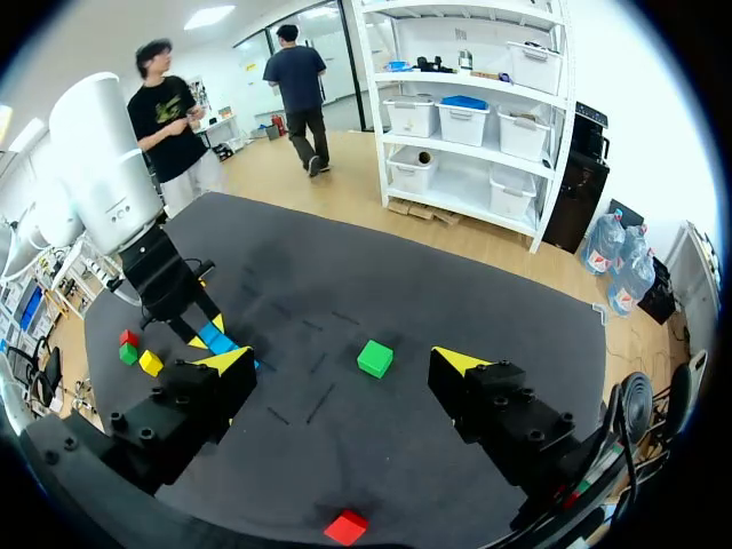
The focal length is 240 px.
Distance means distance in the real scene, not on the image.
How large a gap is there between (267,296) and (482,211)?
53.79 inches

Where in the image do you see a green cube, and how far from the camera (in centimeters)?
[375,358], 25.4 centimeters

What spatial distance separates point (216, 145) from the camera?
3.078 m

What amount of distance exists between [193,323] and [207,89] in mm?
4173

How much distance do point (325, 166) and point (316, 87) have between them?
822 millimetres

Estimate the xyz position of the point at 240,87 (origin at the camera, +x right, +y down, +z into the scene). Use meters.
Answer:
(-1.889, -3.081, 2.987)

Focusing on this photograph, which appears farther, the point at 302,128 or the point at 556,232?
the point at 302,128

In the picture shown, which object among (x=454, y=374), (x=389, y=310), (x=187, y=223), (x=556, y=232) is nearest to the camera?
(x=454, y=374)

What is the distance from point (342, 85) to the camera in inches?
106.10

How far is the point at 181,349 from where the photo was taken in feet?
1.068

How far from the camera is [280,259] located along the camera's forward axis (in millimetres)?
438

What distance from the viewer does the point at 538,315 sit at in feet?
0.895

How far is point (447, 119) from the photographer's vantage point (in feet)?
3.412

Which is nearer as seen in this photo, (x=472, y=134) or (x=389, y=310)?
(x=389, y=310)

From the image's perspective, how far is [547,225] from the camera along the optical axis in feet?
3.796

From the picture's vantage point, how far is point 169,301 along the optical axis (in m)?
0.196

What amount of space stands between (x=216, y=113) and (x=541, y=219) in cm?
436.8

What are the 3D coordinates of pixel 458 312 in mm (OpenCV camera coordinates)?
(148, 64, 307)
